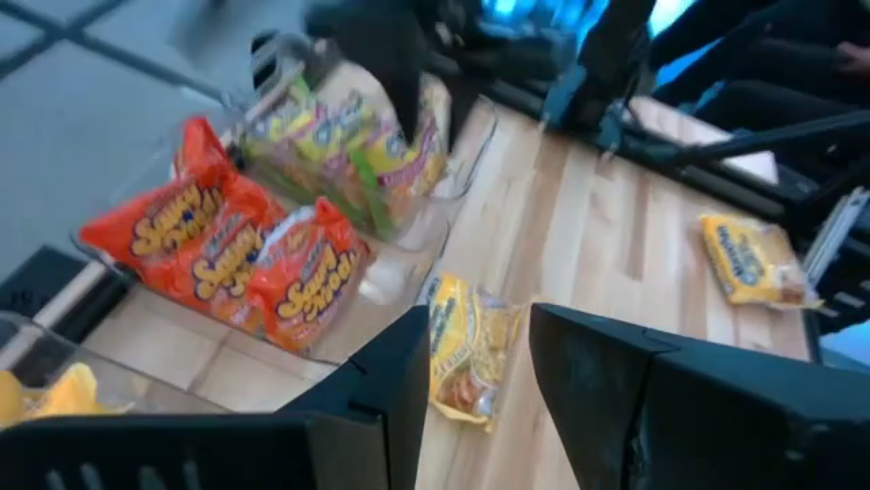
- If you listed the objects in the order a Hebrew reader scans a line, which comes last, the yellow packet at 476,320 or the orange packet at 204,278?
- The orange packet
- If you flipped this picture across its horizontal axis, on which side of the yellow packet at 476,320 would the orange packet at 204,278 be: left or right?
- Left
